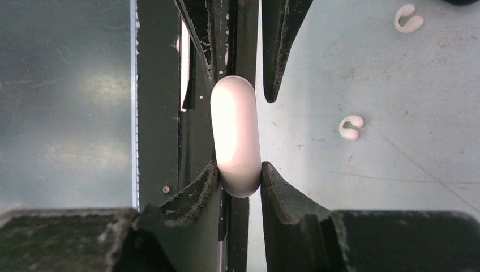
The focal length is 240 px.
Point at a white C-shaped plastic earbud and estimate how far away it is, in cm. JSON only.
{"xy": [348, 133], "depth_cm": 26.5}
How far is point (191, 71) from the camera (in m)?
0.300
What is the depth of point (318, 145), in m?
0.283
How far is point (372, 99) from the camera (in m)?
0.266
